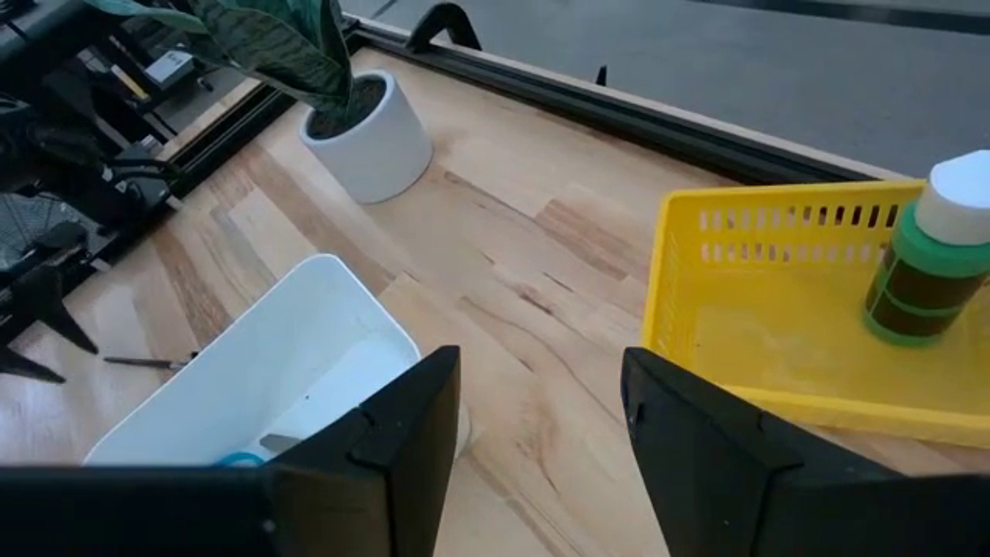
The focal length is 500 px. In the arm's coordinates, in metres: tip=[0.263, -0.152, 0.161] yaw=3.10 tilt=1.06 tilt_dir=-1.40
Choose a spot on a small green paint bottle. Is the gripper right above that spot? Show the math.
Small green paint bottle: pixel (931, 249)
Where the gripper would land: (649, 533)
Offset right in the image ≈ 0.130 m
Offset up in the image ≈ 0.074 m
Image right, in the arm's axes = (cos(yaw), sin(yaw)) = (cos(3.10), sin(3.10)) = (-0.999, 0.042)
Image up, in the arm's axes = (-sin(yaw), cos(yaw)) = (-0.042, -0.999)
Move = offset right × image right + offset up × image up = 0.130 × (-0.999, 0.042) + 0.074 × (-0.042, -0.999) = (-0.133, -0.068) m
Goal = tip + move = (0.263, -0.152) + (-0.133, -0.068) = (0.130, -0.220) m
Distance to move = √((-0.133)² + (-0.068)²) = 0.149 m
Lined up (within 0.02 m)? 0.149 ≥ 0.02, so no
